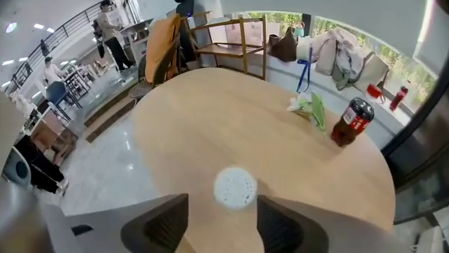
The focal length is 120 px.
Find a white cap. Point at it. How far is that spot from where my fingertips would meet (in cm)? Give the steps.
Where the fingertips would meet: at (214, 194), depth ~ 10.7 cm
White cap: at (235, 186), depth ~ 15.8 cm
Ahead = object depth - fingertip depth = 15.8 - 10.7 = 5.1 cm
Right of the fingertips ~ 2.7 cm
Down from the fingertips ~ 1.3 cm
Distance = sqrt(ahead**2 + right**2 + down**2) = sqrt(5.1**2 + 2.7**2 + 1.3**2) = 5.9 cm
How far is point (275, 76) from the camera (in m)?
0.900
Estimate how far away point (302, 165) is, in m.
0.224
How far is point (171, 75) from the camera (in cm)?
73.8
